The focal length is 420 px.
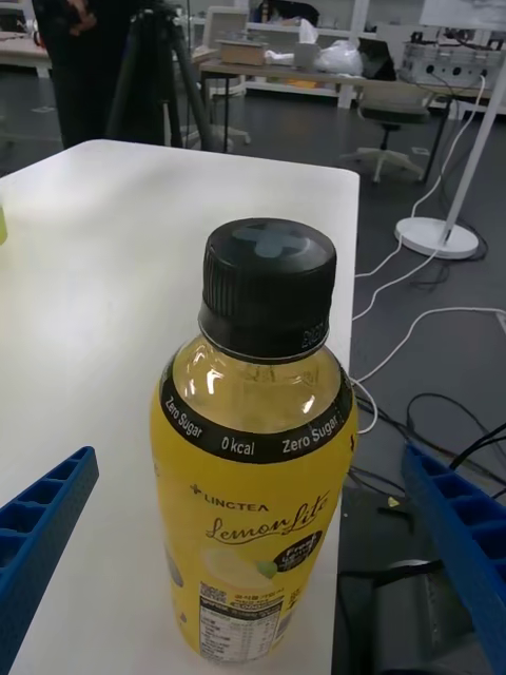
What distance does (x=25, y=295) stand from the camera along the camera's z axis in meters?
0.44

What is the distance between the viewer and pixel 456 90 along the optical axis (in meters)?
2.19

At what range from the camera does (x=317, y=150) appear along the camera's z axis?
3.72 meters

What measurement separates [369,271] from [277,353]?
2.09 m

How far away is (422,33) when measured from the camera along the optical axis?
7.527 feet

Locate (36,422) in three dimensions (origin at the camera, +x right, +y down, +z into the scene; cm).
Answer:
(-16.1, 6.2, 30.8)

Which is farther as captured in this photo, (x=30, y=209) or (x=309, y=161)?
(x=309, y=161)

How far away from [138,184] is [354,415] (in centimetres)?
70.8

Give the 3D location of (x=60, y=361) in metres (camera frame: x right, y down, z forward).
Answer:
(-0.167, 0.019, 0.361)

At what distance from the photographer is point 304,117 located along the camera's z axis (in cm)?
480.7

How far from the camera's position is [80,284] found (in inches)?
18.07

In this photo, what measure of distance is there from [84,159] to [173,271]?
1.571ft

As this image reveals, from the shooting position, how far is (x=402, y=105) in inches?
107.03

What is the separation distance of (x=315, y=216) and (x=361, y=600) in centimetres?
60.6

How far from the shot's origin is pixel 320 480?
107 millimetres

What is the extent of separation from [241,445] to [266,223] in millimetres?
53

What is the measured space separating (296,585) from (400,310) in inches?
70.43

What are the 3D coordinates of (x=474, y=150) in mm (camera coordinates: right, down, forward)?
(1025, -870, 1881)

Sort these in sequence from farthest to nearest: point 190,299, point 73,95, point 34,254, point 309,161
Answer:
point 309,161 → point 73,95 → point 34,254 → point 190,299

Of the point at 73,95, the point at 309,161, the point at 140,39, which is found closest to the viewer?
the point at 140,39

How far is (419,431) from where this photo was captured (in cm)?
128.0

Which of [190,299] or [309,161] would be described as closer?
[190,299]

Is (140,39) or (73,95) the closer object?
(140,39)
